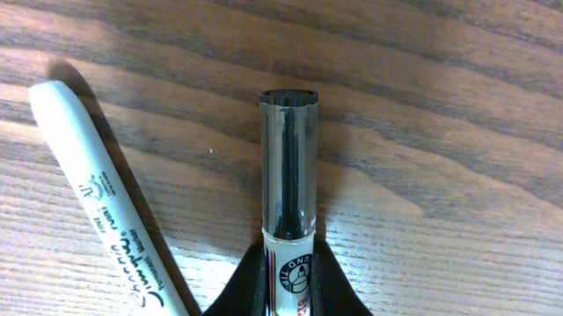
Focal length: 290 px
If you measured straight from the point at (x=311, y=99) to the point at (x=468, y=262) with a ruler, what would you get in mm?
A straight line from the point at (x=311, y=99) to the point at (x=468, y=262) would be 84 millimeters long.
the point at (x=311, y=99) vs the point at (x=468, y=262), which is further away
Comparing the point at (x=311, y=99) with the point at (x=468, y=262), the object at greater depth is the point at (x=468, y=262).
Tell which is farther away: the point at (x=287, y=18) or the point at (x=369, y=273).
Between the point at (x=287, y=18) and the point at (x=369, y=273), the object deeper in the scene is the point at (x=369, y=273).
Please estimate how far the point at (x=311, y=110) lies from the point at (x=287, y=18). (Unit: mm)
The 3D distance between the point at (x=311, y=110) and the point at (x=287, y=18) comes to 24 millimeters.
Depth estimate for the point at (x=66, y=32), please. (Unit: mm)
The camera sees the point at (x=66, y=32) at a depth of 71 millimeters.
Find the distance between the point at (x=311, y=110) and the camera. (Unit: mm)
In this image, the depth of the point at (x=311, y=110) is roughly 69 millimeters.
